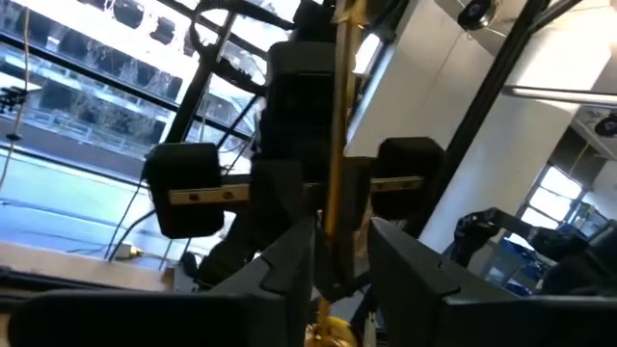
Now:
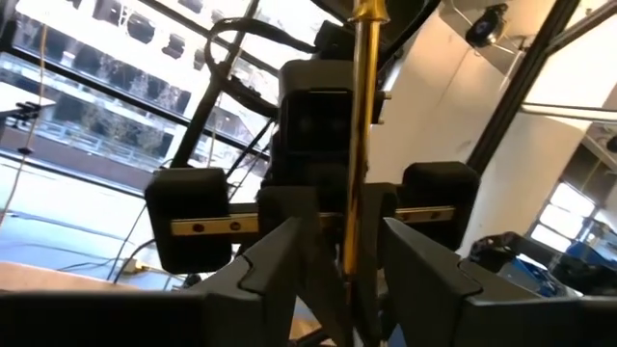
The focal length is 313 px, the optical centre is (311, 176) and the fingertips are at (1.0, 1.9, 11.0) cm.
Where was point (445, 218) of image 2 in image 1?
[415, 187]
